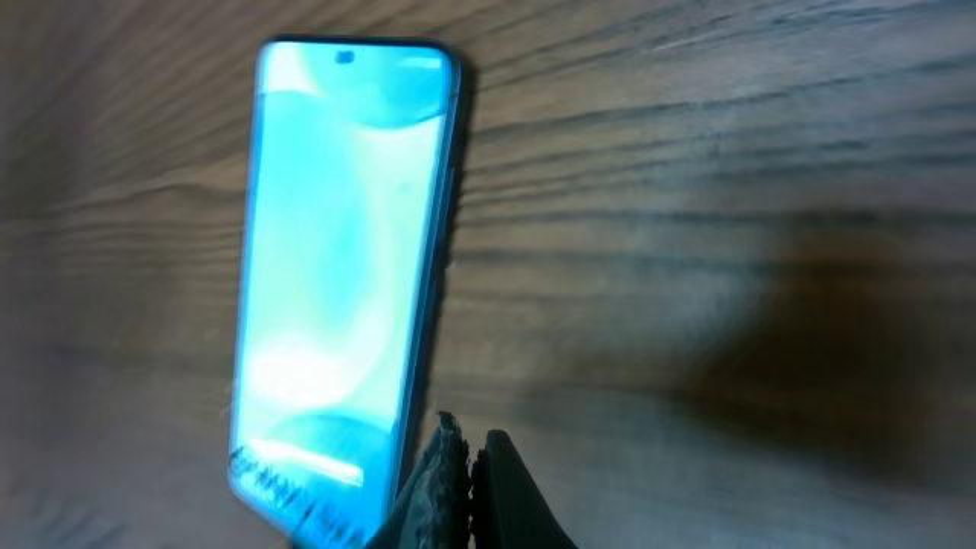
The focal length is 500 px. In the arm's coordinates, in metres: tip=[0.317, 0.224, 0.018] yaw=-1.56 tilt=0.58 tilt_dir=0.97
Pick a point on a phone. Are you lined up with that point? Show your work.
Phone: pixel (360, 104)
Spot straight below the gripper: (545, 400)
Offset right in the picture ≈ -0.049 m
Offset up in the picture ≈ 0.075 m
Picture right, in the arm's axes = (cos(yaw), sin(yaw)) = (cos(-1.56), sin(-1.56)) = (0.011, -1.000)
Picture up, in the arm's axes = (-sin(yaw), cos(yaw)) = (1.000, 0.011)
Move = offset right × picture right + offset up × picture up = -0.049 × (0.011, -1.000) + 0.075 × (1.000, 0.011) = (0.074, 0.050) m
Goal = tip + move = (0.317, 0.224) + (0.074, 0.050) = (0.391, 0.274) m
Distance to move = √(0.074² + 0.050²) = 0.089 m
Lined up (within 0.02 m)? 0.089 ≥ 0.02, so no
